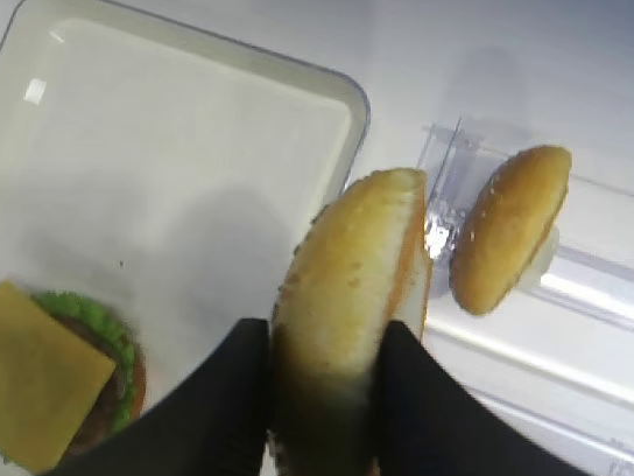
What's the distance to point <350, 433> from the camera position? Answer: 106 mm
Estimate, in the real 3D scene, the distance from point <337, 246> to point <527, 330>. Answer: 253 mm
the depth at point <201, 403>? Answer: 83 mm
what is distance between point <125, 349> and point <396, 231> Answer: 280 mm
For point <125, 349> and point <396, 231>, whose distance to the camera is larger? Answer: point <125, 349>
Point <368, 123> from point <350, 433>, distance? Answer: 265 mm
